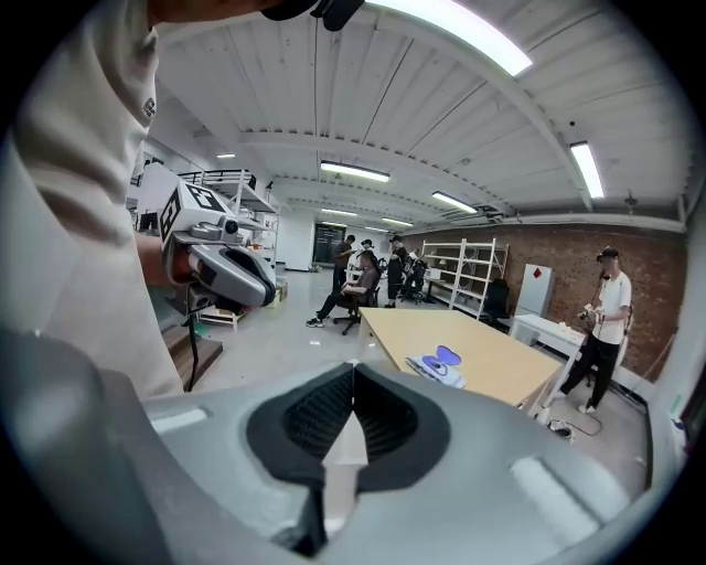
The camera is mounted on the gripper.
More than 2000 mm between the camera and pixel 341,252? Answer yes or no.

yes

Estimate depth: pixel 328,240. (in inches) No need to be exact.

approx. 217 in

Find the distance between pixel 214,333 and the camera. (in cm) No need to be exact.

approx. 174 cm

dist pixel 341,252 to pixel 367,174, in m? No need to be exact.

approx. 1.79 m

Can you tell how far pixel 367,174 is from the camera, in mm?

approx. 2690 mm

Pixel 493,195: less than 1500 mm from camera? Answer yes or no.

no

